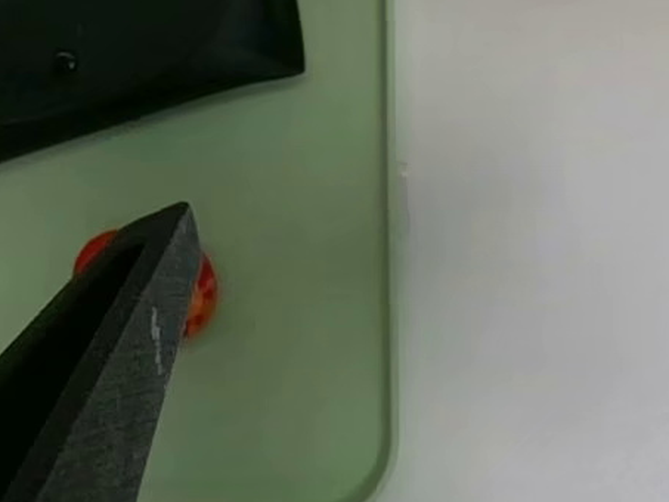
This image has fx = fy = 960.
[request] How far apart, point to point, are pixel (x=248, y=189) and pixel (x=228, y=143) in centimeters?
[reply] 2.1 cm
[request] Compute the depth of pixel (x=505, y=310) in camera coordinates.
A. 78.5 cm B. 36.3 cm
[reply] B
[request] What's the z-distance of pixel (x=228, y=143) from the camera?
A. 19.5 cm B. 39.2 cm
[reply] B
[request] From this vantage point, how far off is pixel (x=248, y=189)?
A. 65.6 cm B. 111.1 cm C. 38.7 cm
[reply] C
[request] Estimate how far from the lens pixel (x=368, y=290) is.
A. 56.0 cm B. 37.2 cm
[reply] B
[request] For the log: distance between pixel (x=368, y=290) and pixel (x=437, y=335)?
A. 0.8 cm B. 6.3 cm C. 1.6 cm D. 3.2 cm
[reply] D
